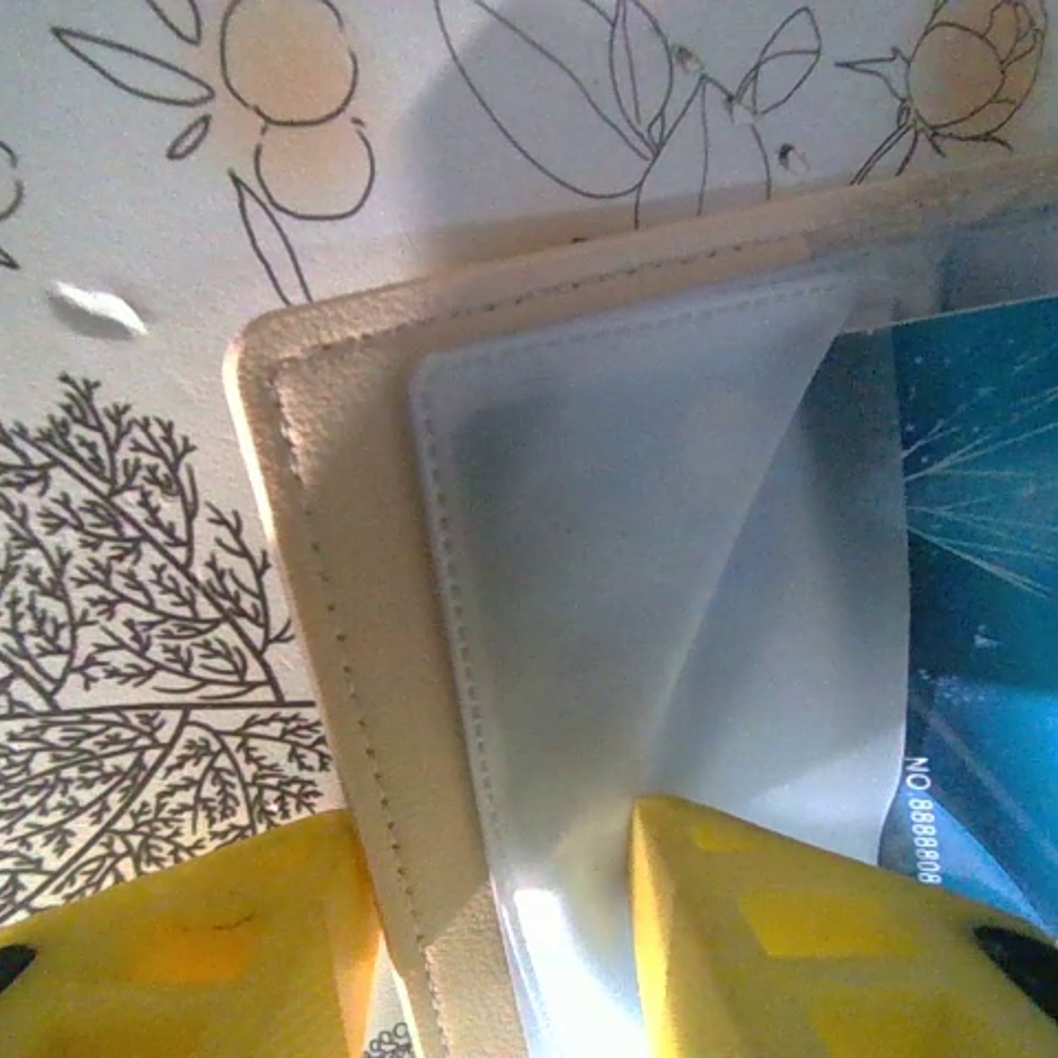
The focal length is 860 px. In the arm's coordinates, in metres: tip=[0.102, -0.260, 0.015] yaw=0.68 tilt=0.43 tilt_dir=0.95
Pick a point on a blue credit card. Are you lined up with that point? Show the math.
Blue credit card: at (1037, 805)
Where the gripper would land: (500, 844)
Error right in the picture ≈ 0.055 m
Error up in the picture ≈ 0.002 m
Picture right, in the arm's axes = (cos(yaw), sin(yaw)) = (cos(0.68), sin(0.68)) = (0.778, 0.629)
Picture up, in the arm's axes = (-sin(yaw), cos(yaw)) = (-0.629, 0.778)
Move = error right × picture right + error up × picture up = 0.055 × (0.778, 0.629) + 0.002 × (-0.629, 0.778) = (0.042, 0.036) m
Target = tip + move = (0.102, -0.260) + (0.042, 0.036) = (0.144, -0.224) m
Distance to move = √(0.042² + 0.036²) = 0.055 m
Lined up (within 0.02 m)? 0.055 ≥ 0.02, so no
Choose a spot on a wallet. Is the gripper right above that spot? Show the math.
Wallet: at (580, 501)
Where the gripper would land: (500, 844)
Error right in the picture ≈ 0.007 m
Error up in the picture ≈ 0.039 m
Picture right, in the arm's axes = (cos(yaw), sin(yaw)) = (cos(0.68), sin(0.68)) = (0.778, 0.629)
Picture up, in the arm's axes = (-sin(yaw), cos(yaw)) = (-0.629, 0.778)
Move = error right × picture right + error up × picture up = 0.007 × (0.778, 0.629) + 0.039 × (-0.629, 0.778) = (-0.019, 0.035) m
Target = tip + move = (0.102, -0.260) + (-0.019, 0.035) = (0.083, -0.225) m
Distance to move = √((-0.019)² + 0.035²) = 0.040 m
Lined up (within 0.02 m)? 0.040 ≥ 0.02, so no
